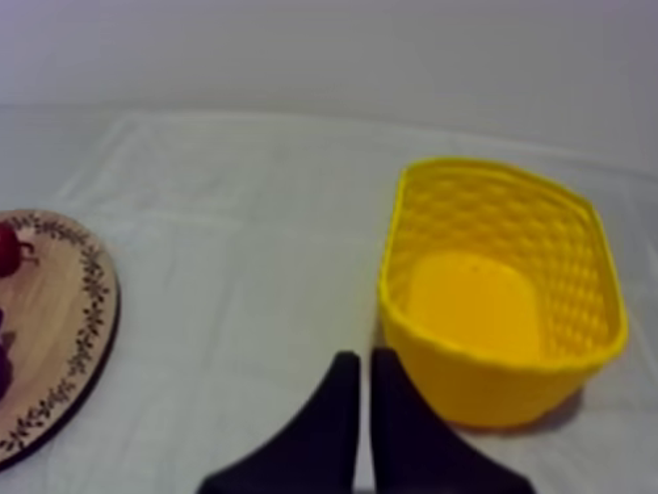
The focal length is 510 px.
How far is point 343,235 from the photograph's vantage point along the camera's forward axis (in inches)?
20.13

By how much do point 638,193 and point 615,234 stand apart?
0.128 metres

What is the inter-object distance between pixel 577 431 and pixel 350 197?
0.334 m

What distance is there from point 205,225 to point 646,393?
455 mm

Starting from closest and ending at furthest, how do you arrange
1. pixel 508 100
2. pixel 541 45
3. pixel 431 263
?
pixel 431 263
pixel 541 45
pixel 508 100

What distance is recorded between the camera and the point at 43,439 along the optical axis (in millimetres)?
323

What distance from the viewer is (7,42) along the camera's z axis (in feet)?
2.051

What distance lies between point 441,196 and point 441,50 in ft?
0.823

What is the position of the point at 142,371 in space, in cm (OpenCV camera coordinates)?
(-14.9, 9.7, 37.8)

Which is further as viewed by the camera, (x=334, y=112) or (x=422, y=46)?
(x=334, y=112)

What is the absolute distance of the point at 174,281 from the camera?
45.0cm

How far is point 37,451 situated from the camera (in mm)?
315

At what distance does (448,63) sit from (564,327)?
0.372 metres

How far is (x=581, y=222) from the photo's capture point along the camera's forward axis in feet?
1.367

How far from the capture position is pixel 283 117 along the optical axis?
2.209 feet

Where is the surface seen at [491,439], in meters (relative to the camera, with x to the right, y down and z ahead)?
(0.120, 0.146, 0.352)

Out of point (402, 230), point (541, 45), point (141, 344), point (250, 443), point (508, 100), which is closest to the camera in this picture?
point (250, 443)

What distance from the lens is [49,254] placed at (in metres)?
0.456

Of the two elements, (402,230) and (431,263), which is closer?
(402,230)

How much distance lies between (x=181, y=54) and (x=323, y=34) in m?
0.193

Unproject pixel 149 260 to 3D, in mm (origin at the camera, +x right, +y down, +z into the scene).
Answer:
(-172, 13, 468)

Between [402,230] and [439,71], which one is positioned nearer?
[402,230]

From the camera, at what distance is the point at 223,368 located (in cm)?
38.8
